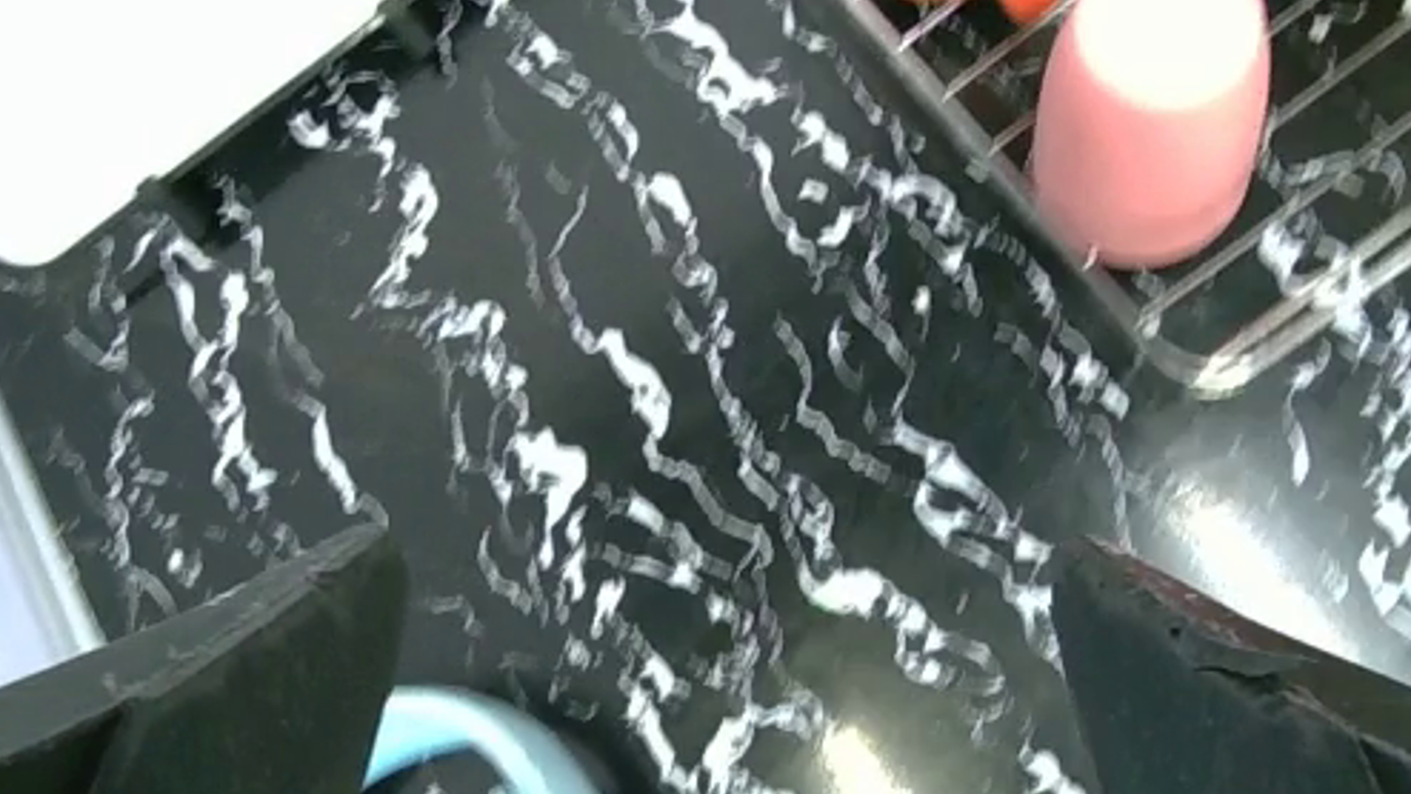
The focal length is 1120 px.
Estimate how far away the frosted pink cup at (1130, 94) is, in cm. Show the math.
True size ≈ 6.7 cm
Edge pixels: (1043, 80), (1262, 117)
Apparent size = sqrt((1262 - 1043)^2 + (117 - 80)^2) = 222 px
Depth = focal length * true size / apparent size = 1120 * 6.7 / 222 = 33.8 cm
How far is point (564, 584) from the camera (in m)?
0.476
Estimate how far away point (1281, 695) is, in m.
0.091
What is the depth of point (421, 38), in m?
0.524
